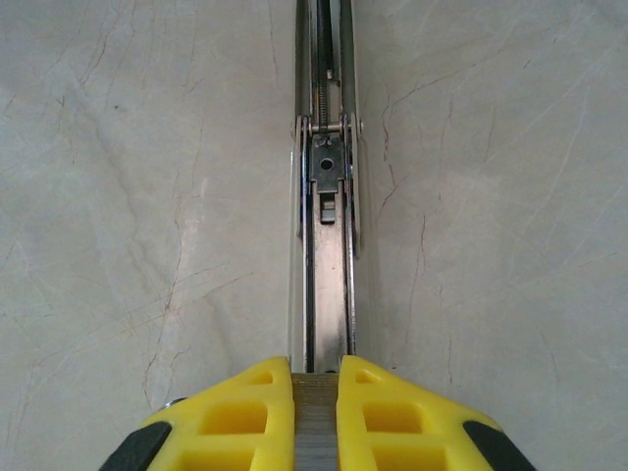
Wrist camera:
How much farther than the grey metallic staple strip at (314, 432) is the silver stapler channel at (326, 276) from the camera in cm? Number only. 3.5
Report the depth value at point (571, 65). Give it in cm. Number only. 15.5
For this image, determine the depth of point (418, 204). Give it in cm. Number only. 15.0
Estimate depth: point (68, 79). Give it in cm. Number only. 19.2
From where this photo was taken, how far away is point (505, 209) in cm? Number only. 14.5
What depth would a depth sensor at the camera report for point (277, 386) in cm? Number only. 7.6
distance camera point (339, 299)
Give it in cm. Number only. 11.6
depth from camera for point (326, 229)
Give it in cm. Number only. 12.5
